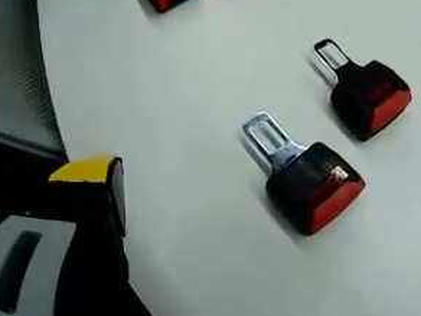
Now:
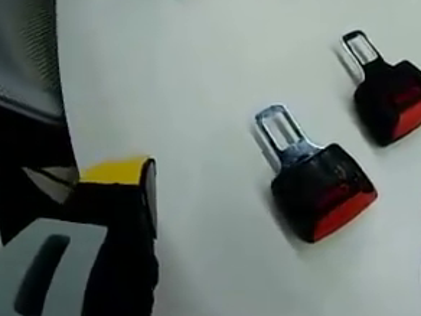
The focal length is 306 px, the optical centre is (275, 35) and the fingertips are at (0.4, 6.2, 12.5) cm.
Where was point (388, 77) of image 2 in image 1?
[360, 77]
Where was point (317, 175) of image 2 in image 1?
[307, 172]
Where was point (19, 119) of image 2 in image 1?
[18, 154]
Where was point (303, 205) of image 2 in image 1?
[297, 202]
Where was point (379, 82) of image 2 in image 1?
[353, 84]
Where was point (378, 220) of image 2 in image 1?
[369, 208]
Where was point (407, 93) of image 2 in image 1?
[378, 89]
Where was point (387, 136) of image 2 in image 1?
[365, 131]
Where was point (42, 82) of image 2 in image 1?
[37, 119]
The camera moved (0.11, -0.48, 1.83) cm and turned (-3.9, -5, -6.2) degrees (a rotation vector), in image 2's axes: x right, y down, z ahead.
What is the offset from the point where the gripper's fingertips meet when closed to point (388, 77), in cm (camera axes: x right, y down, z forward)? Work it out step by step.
Match in image 1: (360, 77)
Lens distortion: small
Without the rotation = (360, 77) rotated by (3.9, 5, 6.2) degrees = (385, 67)
Disparity in y = 67 - 77 = -10 px
Pixels from centre = 67 - 35 = 32 px
Depth = (focal length * move down - pixels from centre * move ahead) / disparity = (306 * (-0.48) - 32 * 1.83) / (-10) = (-146.88 - 58.56) / (-10) = -205.44 / (-10) = 20.5 cm
Right of the camera ~ 8.0 cm
Down from the camera ~ 3.0 cm
Offset = (right, down, depth) - fingertips = (8.0, 3.0, 20.5) - (0.4, 6.2, 12.5) = (7.6, -3.2, 8.0) cm
Would the fingertips close on that exact spot? no
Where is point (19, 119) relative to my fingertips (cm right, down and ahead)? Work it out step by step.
Match in image 1: (18, 154)
Lens distortion: too large to triangulate
Depth by eye ~ 15.8 cm
Right of the camera ~ -18.7 cm
Down from the camera ~ 6.1 cm
Offset = (right, down, depth) - fingertips = (-18.7, 6.1, 15.8) - (0.4, 6.2, 12.5) = (-19.1, -0.1, 3.3) cm
Would the fingertips close on that exact spot? no
